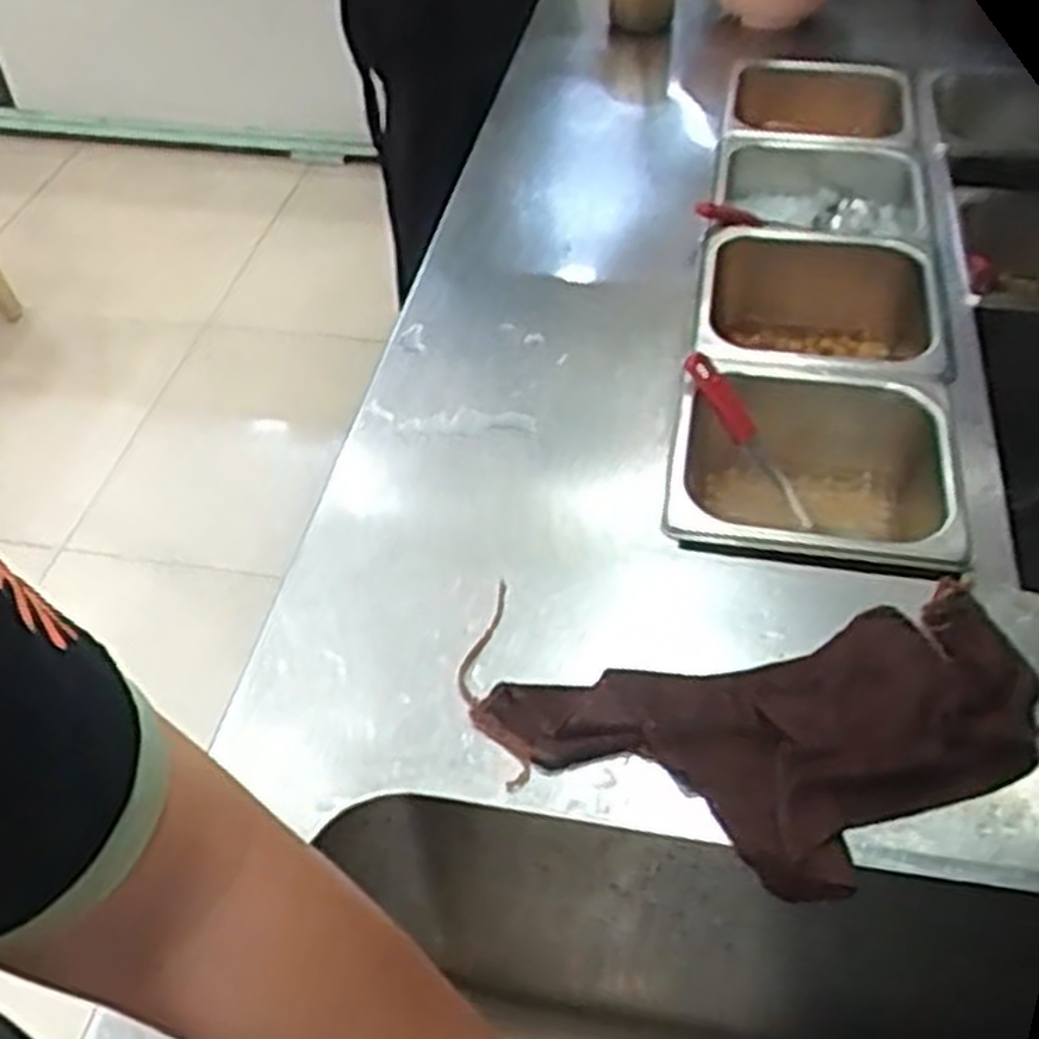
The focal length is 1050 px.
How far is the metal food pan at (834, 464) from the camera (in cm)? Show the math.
Endpoints: (670, 450), (957, 483)
Actual size ≈ 18.1 cm
Apparent size = √((957 - 670)² + (483 - 450)²) = 289 px
Depth = focal length × actual size / apparent size = 1050 × 18.1 / 289 = 65.8 cm
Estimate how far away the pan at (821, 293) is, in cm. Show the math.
Endpoints: (701, 291), (938, 310)
Actual size ≈ 17.3 cm
Apparent size = √((938 - 701)² + (310 - 291)²) = 238 px
Depth = focal length × actual size / apparent size = 1050 × 17.3 / 238 = 76.3 cm
